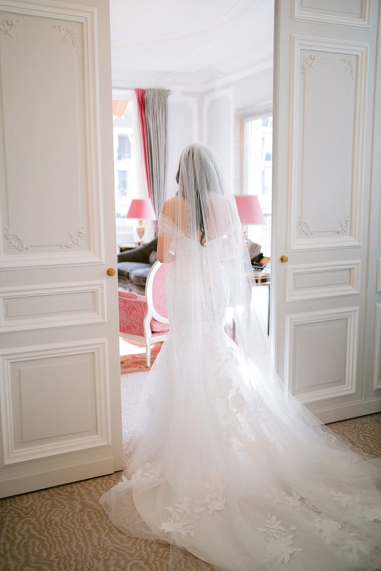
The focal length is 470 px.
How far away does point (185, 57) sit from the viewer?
6.11 metres

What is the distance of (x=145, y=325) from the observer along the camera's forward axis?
421 cm

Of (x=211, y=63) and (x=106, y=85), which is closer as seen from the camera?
(x=106, y=85)

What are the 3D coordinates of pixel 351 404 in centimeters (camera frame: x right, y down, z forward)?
(112, 83, 329)

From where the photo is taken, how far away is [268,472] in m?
2.25

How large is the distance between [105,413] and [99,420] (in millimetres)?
48

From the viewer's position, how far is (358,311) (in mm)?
3236

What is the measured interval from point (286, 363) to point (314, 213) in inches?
38.4

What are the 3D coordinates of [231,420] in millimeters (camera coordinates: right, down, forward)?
(203, 664, 2330)

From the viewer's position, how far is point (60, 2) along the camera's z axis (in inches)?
89.2

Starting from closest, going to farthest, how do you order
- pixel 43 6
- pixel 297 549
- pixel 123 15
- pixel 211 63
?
1. pixel 297 549
2. pixel 43 6
3. pixel 123 15
4. pixel 211 63

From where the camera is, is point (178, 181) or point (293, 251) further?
point (293, 251)

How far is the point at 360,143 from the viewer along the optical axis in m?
3.09

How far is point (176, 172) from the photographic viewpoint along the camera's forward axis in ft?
8.29

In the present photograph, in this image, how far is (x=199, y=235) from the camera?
8.14 feet

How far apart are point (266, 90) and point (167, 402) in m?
4.68

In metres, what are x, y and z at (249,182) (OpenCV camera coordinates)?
(0.82, -1.44, 6.64)

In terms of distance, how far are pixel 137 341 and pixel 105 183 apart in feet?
8.49

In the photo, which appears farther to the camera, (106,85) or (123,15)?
(123,15)

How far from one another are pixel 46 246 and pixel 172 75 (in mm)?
5488

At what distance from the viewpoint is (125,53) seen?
19.7 feet

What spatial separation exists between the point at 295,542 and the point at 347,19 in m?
2.93

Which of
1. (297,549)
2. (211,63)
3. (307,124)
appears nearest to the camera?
(297,549)
